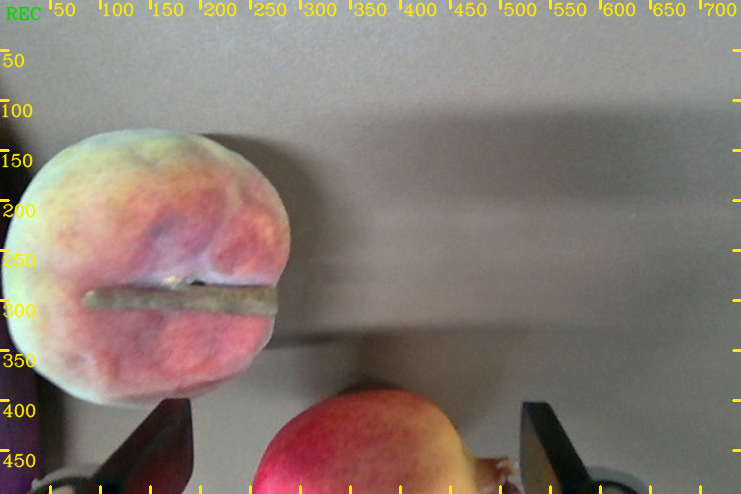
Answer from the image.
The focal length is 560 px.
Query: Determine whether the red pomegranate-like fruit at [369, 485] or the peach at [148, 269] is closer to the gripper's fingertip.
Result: red pomegranate-like fruit
